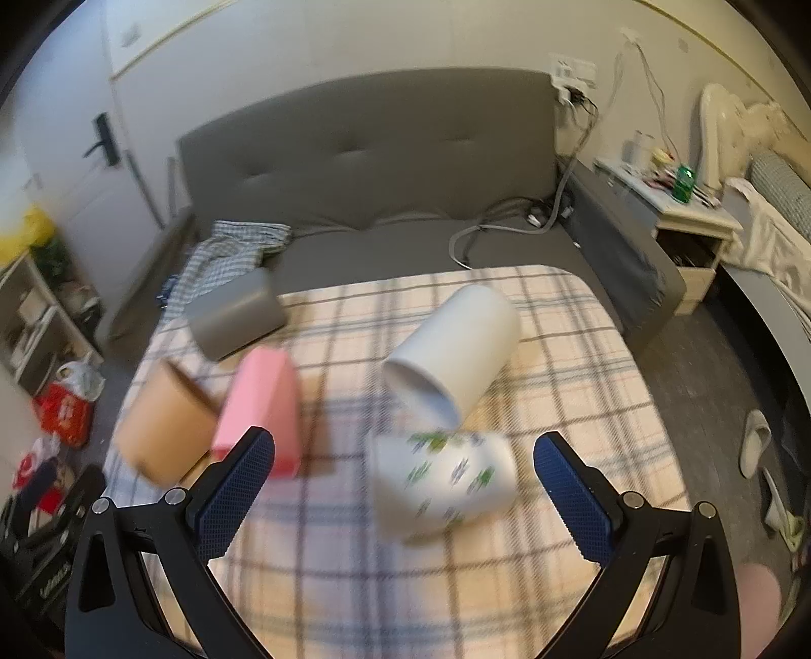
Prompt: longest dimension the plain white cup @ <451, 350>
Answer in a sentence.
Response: It's about 11.6 cm long.

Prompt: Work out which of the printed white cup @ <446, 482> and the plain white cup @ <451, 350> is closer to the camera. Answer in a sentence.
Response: The printed white cup is nearer the lens.

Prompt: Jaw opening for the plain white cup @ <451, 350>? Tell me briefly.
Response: Best guess: 6.5 cm.

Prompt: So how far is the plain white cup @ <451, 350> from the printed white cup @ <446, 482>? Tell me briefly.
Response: Roughly 8.4 cm.

